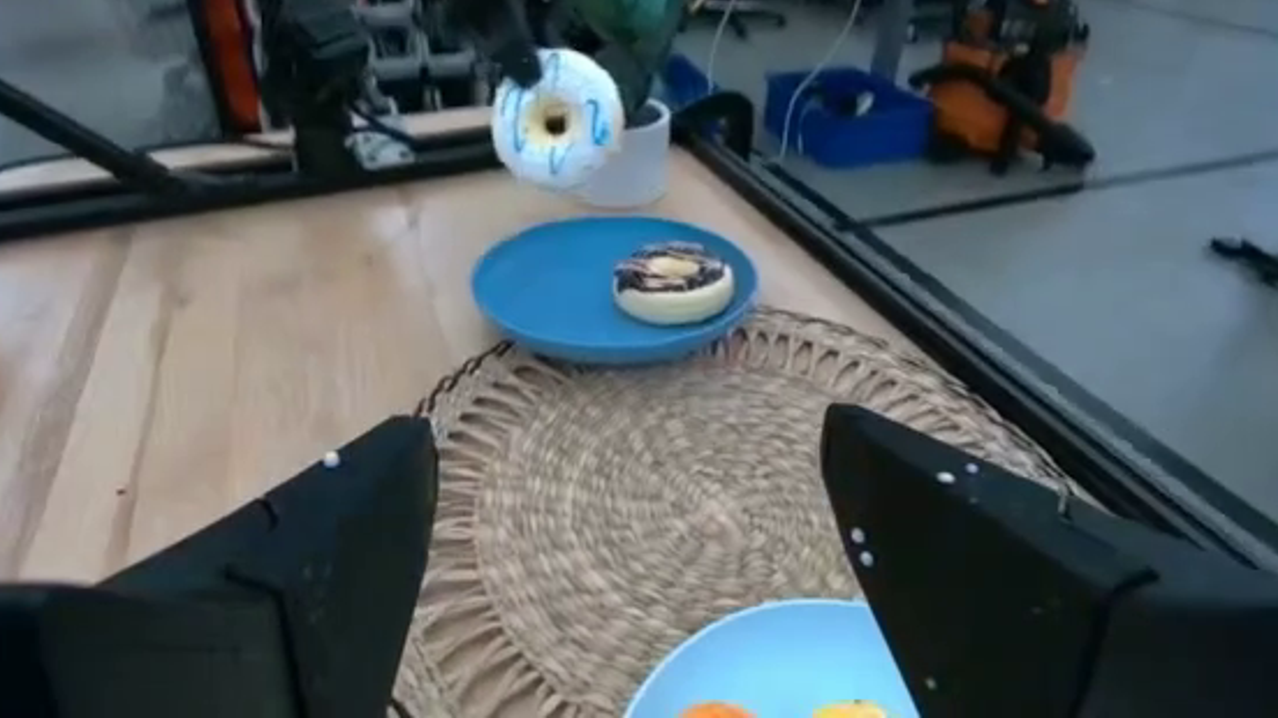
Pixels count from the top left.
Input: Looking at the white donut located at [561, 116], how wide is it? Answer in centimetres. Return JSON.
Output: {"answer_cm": 8.2}
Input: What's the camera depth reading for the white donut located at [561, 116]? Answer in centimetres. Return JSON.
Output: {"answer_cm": 45.2}
